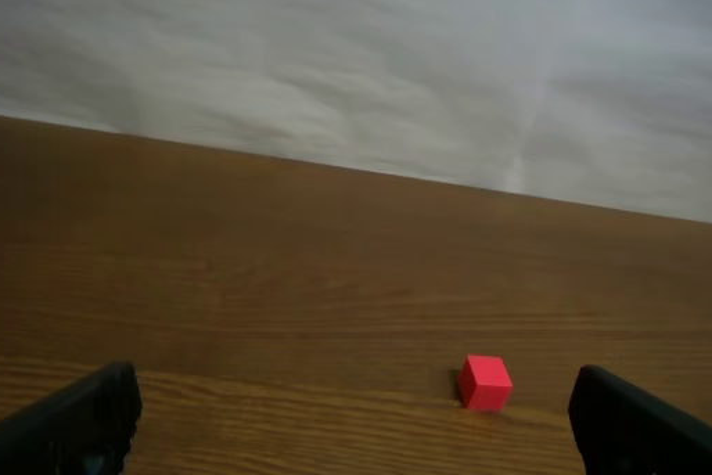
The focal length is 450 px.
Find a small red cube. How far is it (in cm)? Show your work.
Position in the image: (486, 384)
Edges: (483, 409), (487, 356)
Size in pixels = √((487 − 483)² + (409 − 356)²) = 53 px
True size ≈ 3.5 cm
Distance from the camera = focal length × true size / size in pixels = 450 × 3.5 / 53 = 29.7 cm
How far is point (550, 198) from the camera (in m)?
0.673
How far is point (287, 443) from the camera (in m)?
0.267
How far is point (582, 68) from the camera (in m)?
0.579
